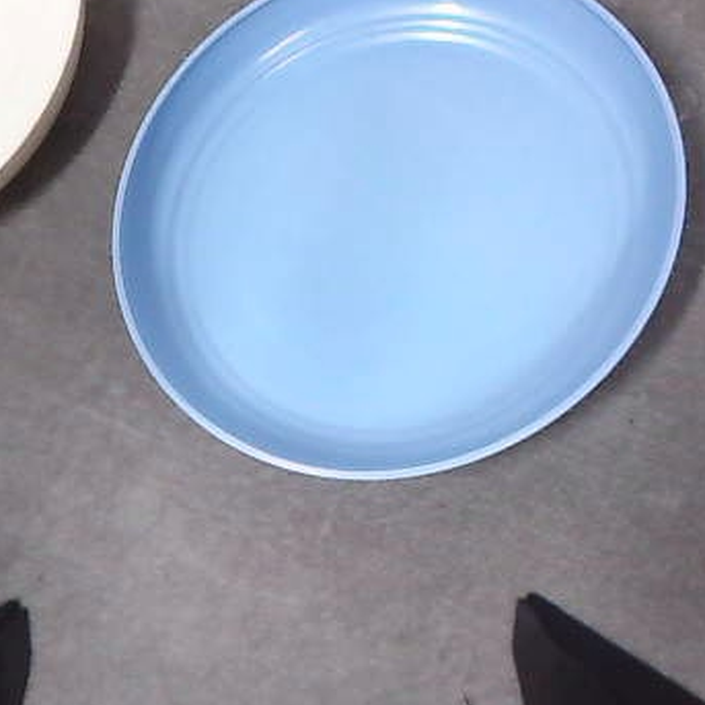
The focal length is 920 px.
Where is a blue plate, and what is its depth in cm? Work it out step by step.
Location: (399, 218)
Opposite edges: (116, 214), (683, 214)
Size in the image = 683 - 116 = 567 px
Actual size: about 20.1 cm
Distance = focal length * actual size / size in the image = 920 * 20.1 / 567 = 32.6 cm
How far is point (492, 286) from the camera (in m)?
0.327
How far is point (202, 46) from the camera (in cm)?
36.7
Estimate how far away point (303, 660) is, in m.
0.316
